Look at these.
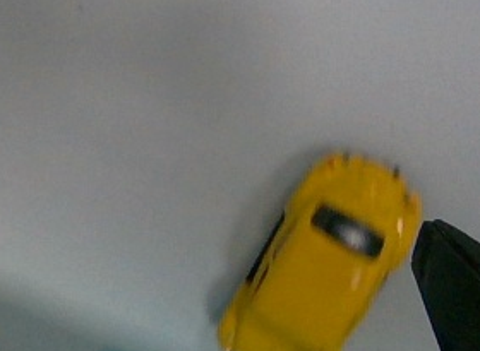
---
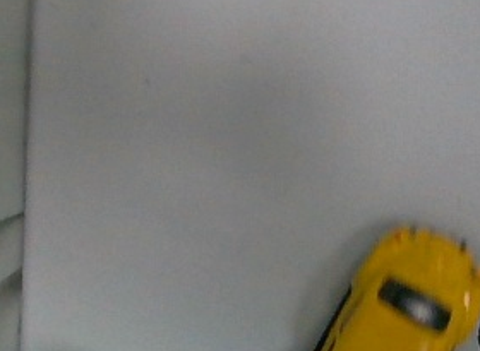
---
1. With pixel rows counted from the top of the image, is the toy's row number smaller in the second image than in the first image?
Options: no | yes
no
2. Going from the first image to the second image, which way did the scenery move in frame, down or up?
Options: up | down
down
